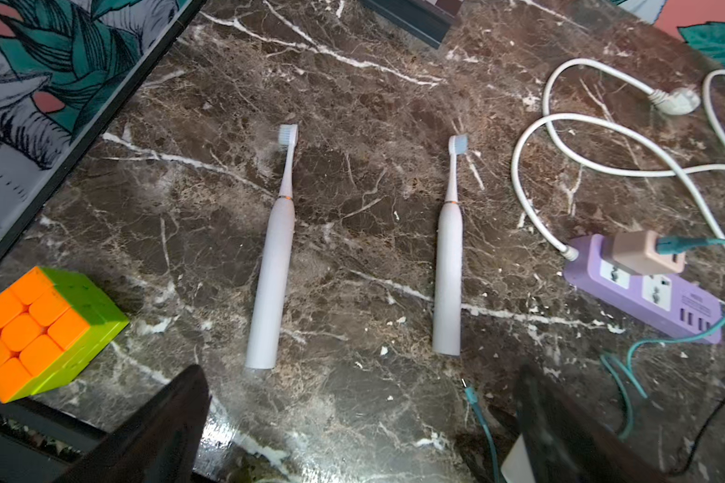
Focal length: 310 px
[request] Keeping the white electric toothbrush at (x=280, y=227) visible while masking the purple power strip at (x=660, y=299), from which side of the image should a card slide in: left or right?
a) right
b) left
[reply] a
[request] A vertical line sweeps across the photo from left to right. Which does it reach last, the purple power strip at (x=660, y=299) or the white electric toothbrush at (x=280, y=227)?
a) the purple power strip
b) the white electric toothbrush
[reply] a
